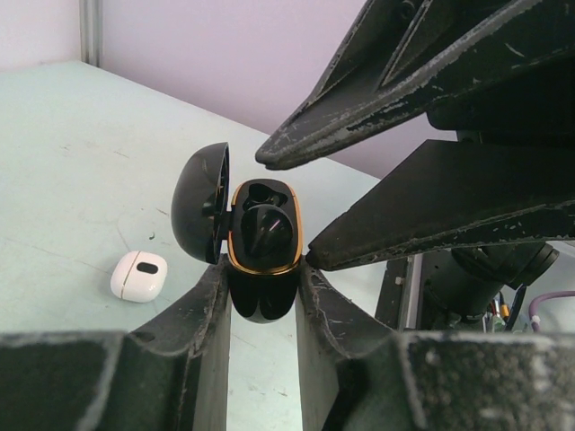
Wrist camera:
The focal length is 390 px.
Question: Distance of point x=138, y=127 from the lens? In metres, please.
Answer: Maybe 0.609 m.

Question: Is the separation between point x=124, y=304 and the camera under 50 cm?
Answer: Yes

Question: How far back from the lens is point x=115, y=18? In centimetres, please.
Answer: About 75.2 cm from the camera.

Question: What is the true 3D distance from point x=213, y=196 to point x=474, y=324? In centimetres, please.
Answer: About 40.2 cm apart.

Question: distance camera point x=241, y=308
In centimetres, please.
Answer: 12.2 cm.

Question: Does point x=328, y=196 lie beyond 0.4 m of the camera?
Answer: Yes

